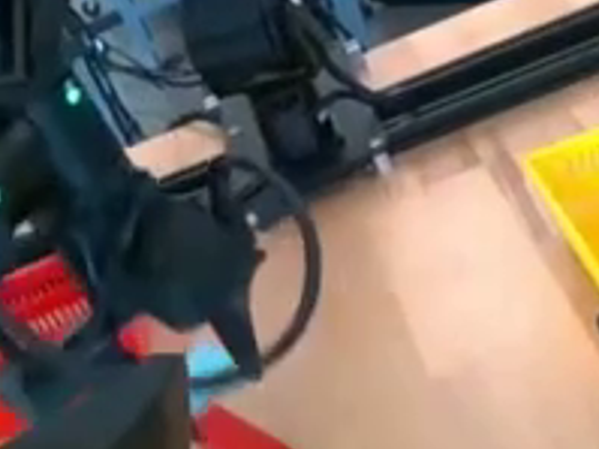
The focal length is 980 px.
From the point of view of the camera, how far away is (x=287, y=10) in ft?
2.331

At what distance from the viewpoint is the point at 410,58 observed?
2.854 feet

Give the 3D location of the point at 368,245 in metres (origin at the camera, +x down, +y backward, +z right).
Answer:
(0.015, -0.687, 0.049)

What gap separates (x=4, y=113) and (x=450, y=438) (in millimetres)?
285

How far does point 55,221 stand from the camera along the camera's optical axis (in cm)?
41.9

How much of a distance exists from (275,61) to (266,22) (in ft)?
0.115

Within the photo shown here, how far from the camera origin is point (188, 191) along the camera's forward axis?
2.679 ft

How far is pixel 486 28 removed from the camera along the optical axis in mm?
865

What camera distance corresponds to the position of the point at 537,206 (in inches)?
25.72

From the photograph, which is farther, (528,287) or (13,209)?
(528,287)

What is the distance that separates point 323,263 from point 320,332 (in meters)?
0.072

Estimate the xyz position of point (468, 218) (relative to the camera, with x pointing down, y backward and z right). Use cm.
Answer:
(-0.4, -67.1, 11.7)

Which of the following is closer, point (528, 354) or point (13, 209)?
point (13, 209)

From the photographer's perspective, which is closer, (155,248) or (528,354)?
(155,248)

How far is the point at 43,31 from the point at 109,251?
0.101 metres

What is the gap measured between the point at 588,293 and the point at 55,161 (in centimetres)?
32.2

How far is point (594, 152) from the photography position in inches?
23.64

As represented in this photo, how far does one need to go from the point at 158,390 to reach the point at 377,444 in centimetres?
45.5

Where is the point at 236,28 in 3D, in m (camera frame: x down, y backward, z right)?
(-0.139, -0.696, -0.044)

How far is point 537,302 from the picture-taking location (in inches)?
22.92

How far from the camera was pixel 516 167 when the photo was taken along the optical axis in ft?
2.299

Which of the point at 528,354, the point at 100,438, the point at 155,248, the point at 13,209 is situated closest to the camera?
the point at 100,438

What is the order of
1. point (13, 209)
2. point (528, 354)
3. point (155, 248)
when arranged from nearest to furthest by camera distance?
point (13, 209) < point (155, 248) < point (528, 354)
